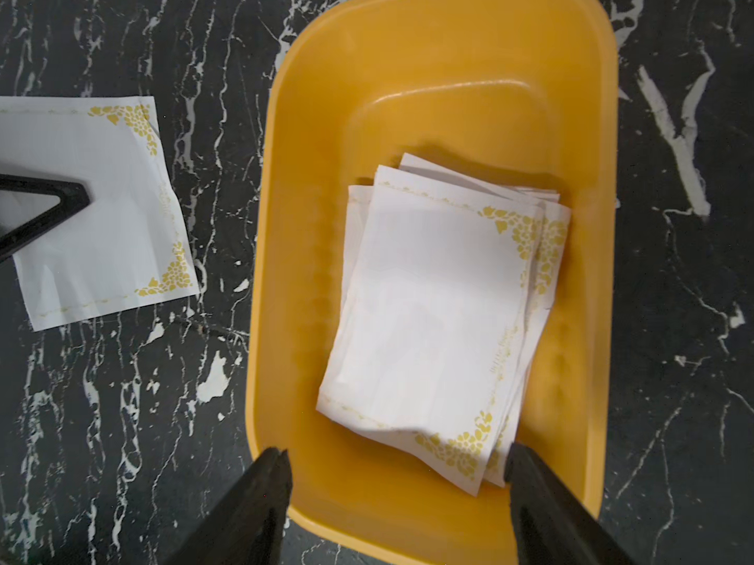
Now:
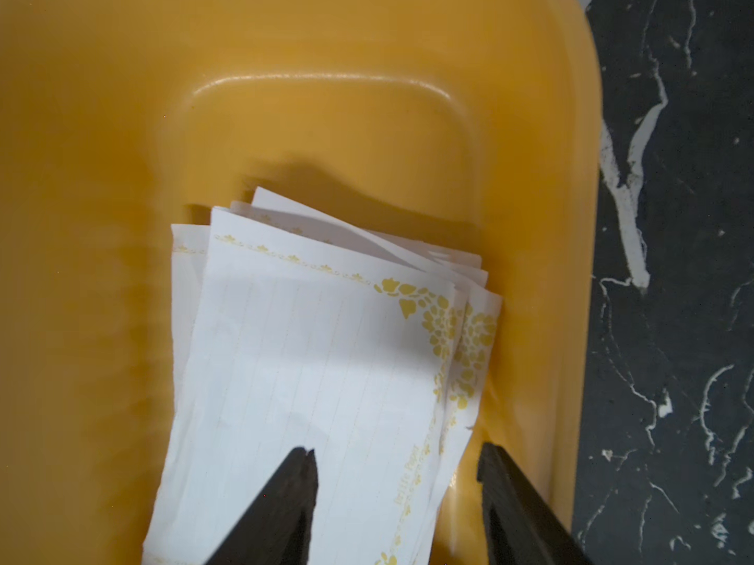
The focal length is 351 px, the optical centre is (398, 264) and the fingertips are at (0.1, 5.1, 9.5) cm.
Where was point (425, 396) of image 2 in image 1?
[514, 289]
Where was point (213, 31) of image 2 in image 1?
[383, 68]
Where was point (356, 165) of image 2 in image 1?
[466, 141]
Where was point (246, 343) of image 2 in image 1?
[392, 253]
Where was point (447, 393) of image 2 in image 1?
[530, 284]
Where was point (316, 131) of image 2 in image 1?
[439, 122]
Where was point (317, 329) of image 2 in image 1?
[438, 244]
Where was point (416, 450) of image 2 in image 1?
[507, 330]
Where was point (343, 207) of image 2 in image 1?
[458, 166]
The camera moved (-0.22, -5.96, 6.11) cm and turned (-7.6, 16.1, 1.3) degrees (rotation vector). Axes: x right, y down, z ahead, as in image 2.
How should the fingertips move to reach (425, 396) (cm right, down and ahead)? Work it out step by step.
Same point in image 1: (514, 289)
Lens distortion: small
Without the rotation = (514, 289) rotated by (7.6, -16.1, -1.3) degrees = (411, 241)
Shift in y = 241 − 396 = -155 px
Pixels from centre = 241 − 264 = -23 px
Depth = (focal length × move down − pixels from centre × move ahead) / shift = (351 × (-5.96) − (-23) × 6.11) / (-155) = (-2091.96 − (-140.53)) / (-155) = -1951.43 / (-155) = 12.6 cm
Right of the camera ≈ 1.0 cm
Down from the camera ≈ 4.4 cm
Offset = (right, down, depth) − fingertips = (1.0, 4.4, 12.6) − (0.1, 5.1, 9.5) = (0.9, -0.7, 3.1) cm
Would closing now pinch that exact spot? no
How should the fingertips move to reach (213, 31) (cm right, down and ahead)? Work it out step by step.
Same point in image 1: (383, 68)
Lens distortion: small
Without the rotation = (383, 68) rotated by (7.6, -16.1, -1.3) degrees = (268, -11)
Shift in x = 268 − 213 = 55 px
Pixels from centre = 268 − 398 = -130 px
Depth = (focal length × move right − pixels from centre × move ahead) / shift = (351 × (-0.22) − (-130) × 6.11) / 55 = (-77.22 − (-794.3)) / 55 = 717.08 / 55 = 13.0 cm
Right of the camera ≈ -6.9 cm
Down from the camera ≈ -8.1 cm
Offset = (right, down, depth) − fingertips = (-6.9, -8.1, 13.0) − (0.1, 5.1, 9.5) = (-7.0, -13.2, 3.5) cm
Would closing now pinch that exact spot? no
